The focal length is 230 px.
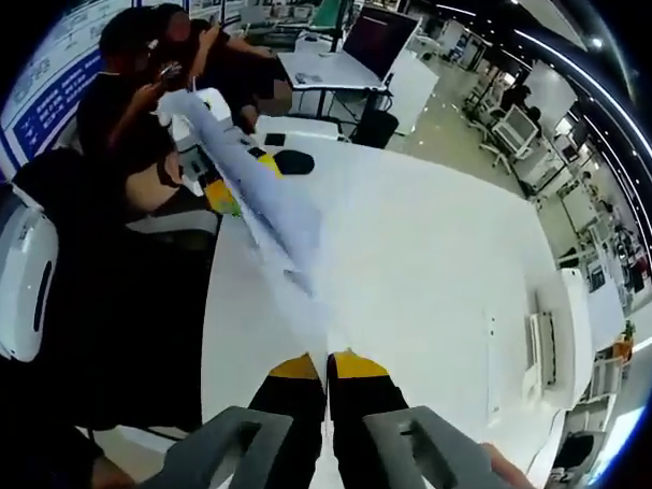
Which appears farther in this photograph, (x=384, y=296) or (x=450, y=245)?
(x=450, y=245)

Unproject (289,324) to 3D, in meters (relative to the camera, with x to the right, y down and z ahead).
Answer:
(-0.058, 0.126, 0.340)

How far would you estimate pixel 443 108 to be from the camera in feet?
9.324

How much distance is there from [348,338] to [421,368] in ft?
0.501

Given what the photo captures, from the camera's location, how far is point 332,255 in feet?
1.339

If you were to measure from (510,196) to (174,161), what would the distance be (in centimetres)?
104.5

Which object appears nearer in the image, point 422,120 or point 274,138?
point 274,138

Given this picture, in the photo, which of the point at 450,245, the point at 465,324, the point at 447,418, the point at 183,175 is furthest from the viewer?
the point at 450,245

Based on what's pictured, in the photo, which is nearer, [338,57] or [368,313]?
[368,313]

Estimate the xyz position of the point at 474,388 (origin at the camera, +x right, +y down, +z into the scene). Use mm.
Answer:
(312, 300, 326)

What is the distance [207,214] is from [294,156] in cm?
24.9

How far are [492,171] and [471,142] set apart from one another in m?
0.543

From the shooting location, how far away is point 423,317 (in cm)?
38.4

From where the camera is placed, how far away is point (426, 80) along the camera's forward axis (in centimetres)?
136.0

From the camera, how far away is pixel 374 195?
1.625 feet

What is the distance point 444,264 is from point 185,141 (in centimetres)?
50.9

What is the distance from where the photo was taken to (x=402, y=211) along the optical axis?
49.0cm

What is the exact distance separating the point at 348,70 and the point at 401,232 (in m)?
0.501

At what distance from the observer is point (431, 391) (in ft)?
1.044

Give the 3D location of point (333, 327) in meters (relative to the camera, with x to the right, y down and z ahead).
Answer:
(0.012, 0.134, 0.350)

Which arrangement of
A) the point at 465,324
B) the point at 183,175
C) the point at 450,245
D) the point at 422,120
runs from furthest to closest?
1. the point at 422,120
2. the point at 450,245
3. the point at 465,324
4. the point at 183,175

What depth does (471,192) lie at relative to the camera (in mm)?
592

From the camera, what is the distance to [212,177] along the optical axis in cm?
20.1
